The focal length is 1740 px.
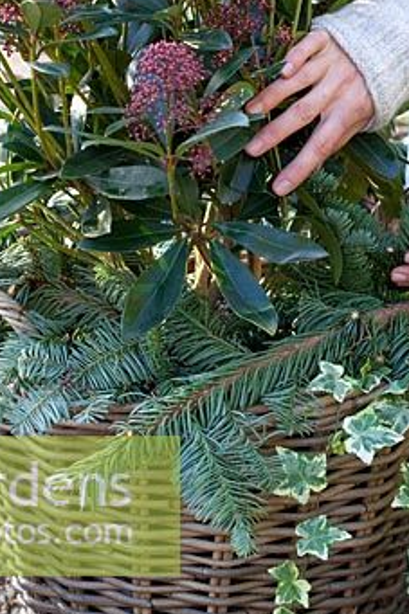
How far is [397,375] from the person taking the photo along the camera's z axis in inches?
73.6

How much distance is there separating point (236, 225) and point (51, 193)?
208 millimetres

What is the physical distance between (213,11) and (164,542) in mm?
561

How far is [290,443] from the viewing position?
5.99 ft

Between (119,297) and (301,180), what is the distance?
28cm

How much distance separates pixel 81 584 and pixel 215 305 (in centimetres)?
34

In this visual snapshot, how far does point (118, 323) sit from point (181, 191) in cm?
22

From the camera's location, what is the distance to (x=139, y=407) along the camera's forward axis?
5.96ft

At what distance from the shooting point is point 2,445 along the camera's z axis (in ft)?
6.29

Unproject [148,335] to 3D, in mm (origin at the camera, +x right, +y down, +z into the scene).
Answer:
(-60, 31, 1882)

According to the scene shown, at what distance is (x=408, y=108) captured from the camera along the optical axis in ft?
8.41

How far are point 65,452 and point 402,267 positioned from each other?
0.41 meters

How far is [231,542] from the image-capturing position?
5.86 ft

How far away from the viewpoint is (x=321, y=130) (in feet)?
5.83

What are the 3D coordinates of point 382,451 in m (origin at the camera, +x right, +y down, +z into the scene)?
(0.19, 0.15, 1.89)

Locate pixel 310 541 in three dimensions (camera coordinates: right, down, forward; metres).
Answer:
(0.11, 0.24, 1.83)

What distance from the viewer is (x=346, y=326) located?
6.15 ft

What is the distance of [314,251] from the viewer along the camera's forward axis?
1.75 metres
